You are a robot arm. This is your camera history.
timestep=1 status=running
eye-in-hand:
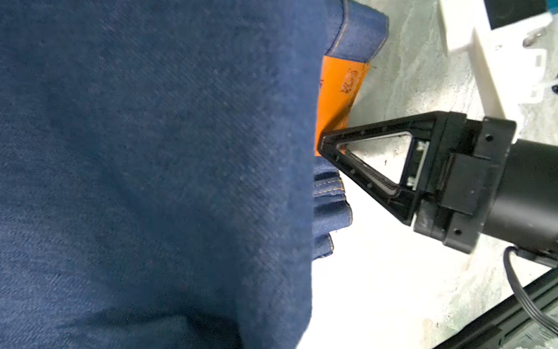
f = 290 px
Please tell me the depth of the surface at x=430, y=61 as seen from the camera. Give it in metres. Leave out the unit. 0.278
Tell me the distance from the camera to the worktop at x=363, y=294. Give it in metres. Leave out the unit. 0.302
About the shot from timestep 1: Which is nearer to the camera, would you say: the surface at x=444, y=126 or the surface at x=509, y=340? surface at x=444, y=126
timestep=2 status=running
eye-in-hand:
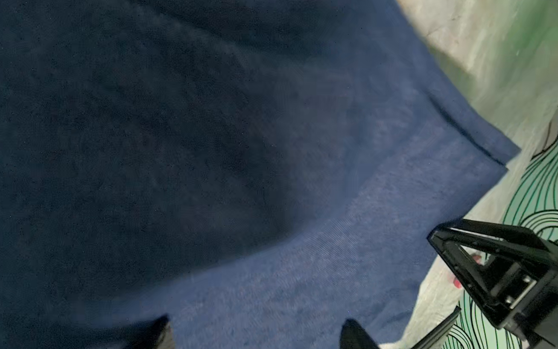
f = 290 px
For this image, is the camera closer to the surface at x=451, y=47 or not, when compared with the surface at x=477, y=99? yes
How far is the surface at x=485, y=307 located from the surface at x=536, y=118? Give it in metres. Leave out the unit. 0.366
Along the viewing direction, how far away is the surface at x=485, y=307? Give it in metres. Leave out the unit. 0.250
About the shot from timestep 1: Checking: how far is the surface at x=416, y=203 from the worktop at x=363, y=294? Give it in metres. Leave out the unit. 0.163
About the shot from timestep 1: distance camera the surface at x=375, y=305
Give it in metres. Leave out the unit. 0.315
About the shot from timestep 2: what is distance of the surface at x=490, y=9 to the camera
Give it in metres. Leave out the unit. 0.236
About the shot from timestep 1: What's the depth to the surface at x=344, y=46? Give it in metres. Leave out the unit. 0.179
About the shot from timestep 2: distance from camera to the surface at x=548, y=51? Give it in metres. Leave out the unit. 0.371
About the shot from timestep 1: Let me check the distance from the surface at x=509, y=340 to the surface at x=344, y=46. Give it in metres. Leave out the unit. 0.505
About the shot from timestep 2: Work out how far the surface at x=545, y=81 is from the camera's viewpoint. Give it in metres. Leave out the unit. 0.423
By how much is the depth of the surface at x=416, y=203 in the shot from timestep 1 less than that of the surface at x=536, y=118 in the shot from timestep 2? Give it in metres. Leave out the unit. 0.301
